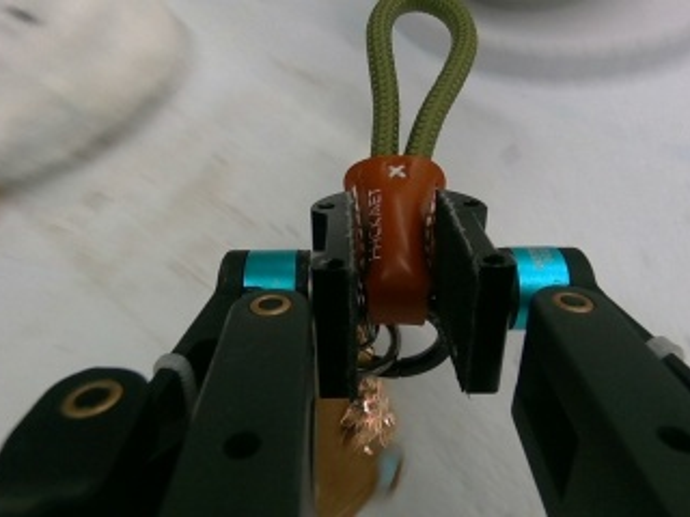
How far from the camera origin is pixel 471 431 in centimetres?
12.6

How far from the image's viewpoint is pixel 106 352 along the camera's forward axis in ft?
0.502

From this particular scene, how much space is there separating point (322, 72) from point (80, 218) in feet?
0.380

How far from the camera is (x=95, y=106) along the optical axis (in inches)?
8.43

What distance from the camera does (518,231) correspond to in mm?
154

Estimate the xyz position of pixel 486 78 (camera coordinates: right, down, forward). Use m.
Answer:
(0.058, -0.074, 0.190)

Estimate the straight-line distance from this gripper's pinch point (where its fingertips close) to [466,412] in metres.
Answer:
0.045

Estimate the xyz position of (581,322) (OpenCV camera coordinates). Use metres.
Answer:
(0.035, 0.010, 0.069)

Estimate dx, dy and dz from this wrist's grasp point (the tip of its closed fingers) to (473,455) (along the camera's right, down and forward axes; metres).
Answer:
(0.022, 0.046, 0.011)

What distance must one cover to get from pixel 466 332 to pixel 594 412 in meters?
0.031

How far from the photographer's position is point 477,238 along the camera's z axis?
0.286 feet

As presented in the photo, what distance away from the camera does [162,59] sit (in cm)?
22.5

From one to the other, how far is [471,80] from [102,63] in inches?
6.93

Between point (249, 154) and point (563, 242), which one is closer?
point (563, 242)

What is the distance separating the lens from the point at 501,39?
18.4 cm

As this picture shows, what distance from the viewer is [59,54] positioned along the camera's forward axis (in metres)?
0.239

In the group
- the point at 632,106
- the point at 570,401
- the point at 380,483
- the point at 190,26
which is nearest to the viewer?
the point at 570,401

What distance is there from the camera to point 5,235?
0.601ft

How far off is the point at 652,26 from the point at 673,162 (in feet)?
0.193

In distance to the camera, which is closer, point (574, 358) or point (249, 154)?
point (574, 358)

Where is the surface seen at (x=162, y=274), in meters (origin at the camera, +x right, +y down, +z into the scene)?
(-0.063, 0.006, 0.165)

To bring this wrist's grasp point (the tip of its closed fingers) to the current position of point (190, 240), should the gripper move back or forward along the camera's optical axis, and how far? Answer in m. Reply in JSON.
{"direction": "forward", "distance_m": 0.058}

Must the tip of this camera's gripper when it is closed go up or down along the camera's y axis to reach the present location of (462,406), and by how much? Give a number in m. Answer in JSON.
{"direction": "down", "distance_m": 0.035}

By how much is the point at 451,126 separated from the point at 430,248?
0.094 metres

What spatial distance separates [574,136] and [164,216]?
0.509ft

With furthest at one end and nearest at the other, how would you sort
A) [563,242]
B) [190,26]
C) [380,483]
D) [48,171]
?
[190,26]
[48,171]
[563,242]
[380,483]

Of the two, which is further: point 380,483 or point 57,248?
point 57,248
